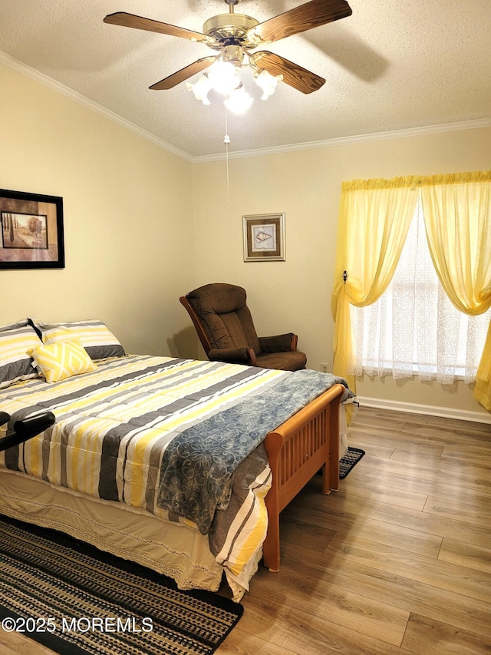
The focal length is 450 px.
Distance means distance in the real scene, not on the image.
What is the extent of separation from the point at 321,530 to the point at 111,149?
3.35 metres

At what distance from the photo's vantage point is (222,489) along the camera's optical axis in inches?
67.3

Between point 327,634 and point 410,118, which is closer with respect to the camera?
point 327,634

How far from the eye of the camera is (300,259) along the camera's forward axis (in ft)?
15.3

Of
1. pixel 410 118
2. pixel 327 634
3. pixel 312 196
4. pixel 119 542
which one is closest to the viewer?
pixel 327 634

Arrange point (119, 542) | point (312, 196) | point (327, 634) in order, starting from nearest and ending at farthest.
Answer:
point (327, 634), point (119, 542), point (312, 196)

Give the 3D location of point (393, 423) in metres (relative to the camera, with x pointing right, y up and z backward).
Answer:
(1.32, -0.86, -3.98)

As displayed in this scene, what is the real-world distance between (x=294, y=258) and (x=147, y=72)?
90.3 inches

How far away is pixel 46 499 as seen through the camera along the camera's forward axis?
2260 millimetres

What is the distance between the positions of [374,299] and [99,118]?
2.88 meters

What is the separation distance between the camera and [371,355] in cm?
439

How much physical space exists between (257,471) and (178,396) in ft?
2.52

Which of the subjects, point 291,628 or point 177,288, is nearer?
point 291,628

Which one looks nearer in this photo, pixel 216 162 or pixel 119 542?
pixel 119 542

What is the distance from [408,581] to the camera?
78.4 inches

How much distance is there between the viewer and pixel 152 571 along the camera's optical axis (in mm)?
2049

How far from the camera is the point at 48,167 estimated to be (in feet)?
10.7

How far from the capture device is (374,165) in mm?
4234

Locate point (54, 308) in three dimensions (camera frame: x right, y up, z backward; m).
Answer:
(-1.44, 0.14, -3.37)

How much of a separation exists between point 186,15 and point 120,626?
2.87m

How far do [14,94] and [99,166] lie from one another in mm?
834

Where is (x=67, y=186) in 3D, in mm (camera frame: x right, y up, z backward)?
(-1364, 1078, -3428)

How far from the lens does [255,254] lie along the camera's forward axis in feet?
16.0
